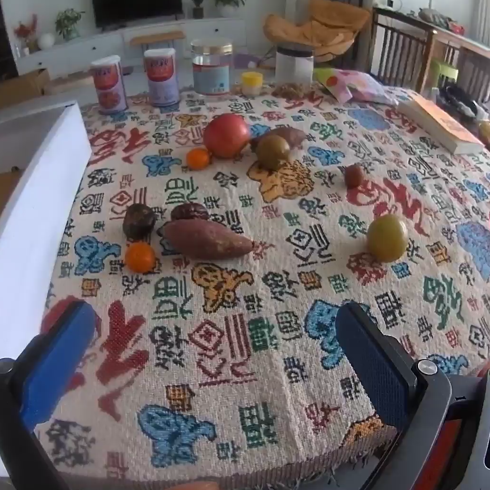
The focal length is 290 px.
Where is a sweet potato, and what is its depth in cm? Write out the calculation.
Position in the image: (207, 241)
Endpoints: (163, 236), (253, 243)
Size in the image = √((253 - 163)² + (243 - 236)²) = 90 px
Physical size ≈ 9.2 cm
Distance from the camera = focal length × physical size / size in the image = 290 × 9.2 / 90 = 29.6 cm
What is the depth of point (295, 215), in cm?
35.1
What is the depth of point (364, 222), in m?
0.338
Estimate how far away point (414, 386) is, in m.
0.057
